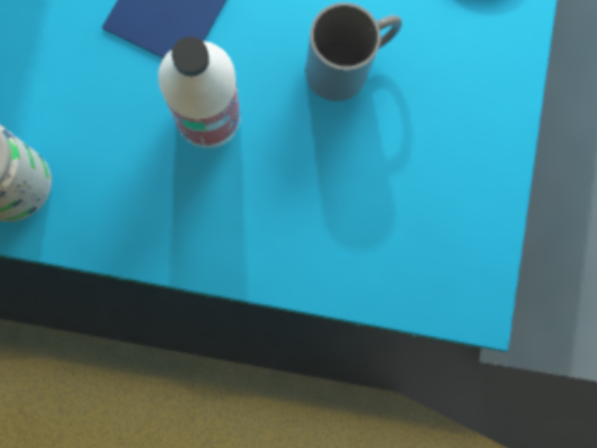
<question>Give me the range from the camera to the spot at pixel column 38, row 176.
Options: 140.3 centimetres | 27.3 centimetres | 47.1 centimetres | 81.3 centimetres</question>
<answer>81.3 centimetres</answer>
<question>Give me the range from the camera to the spot at pixel column 208, row 84.
Options: 70.7 centimetres | 34.7 centimetres</question>
<answer>70.7 centimetres</answer>
<question>Give me the range from the camera to the spot at pixel column 569, row 4.
Options: 138.9 centimetres | 255.5 centimetres</question>
<answer>138.9 centimetres</answer>
<question>Give me the range from the camera to the spot at pixel column 204, row 4.
Options: 30.5 centimetres | 88.9 centimetres | 17.9 centimetres | 52.1 centimetres</question>
<answer>88.9 centimetres</answer>
<question>Give me the range from the camera to the spot at pixel column 232, row 117.
Options: 128.3 centimetres | 81.4 centimetres | 202.4 centimetres</question>
<answer>81.4 centimetres</answer>
